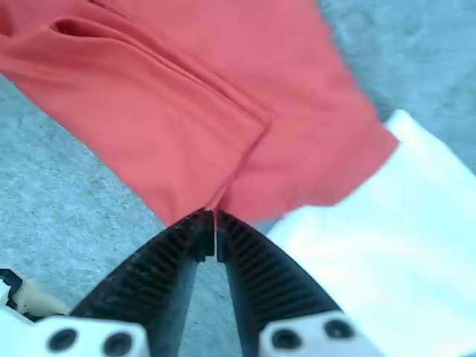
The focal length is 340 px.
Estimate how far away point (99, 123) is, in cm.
17.7
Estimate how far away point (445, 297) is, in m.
0.203
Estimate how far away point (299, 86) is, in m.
0.171
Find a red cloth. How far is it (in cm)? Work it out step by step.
Pixel: (225, 104)
Opposite edges: (45, 111), (374, 111)
Size in pixels = 374 - 45 = 329 px
Actual size ≈ 17.3 cm
Distance = focal length · actual size / size in pixels = 340 · 17.3 / 329 = 17.9 cm
